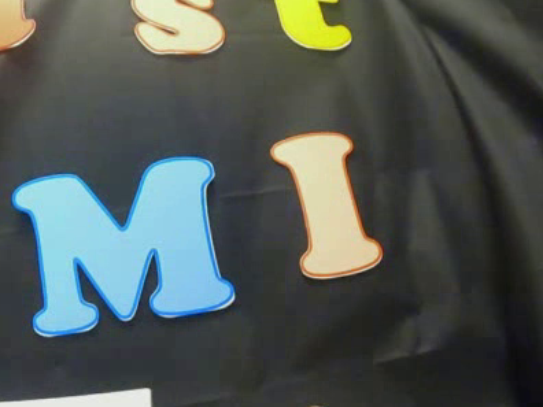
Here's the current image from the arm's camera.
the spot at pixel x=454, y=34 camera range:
33.8 inches
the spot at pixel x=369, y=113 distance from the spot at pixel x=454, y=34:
12.8 inches
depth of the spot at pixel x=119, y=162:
27.1 inches
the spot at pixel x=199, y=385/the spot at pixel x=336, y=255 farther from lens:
the spot at pixel x=336, y=255
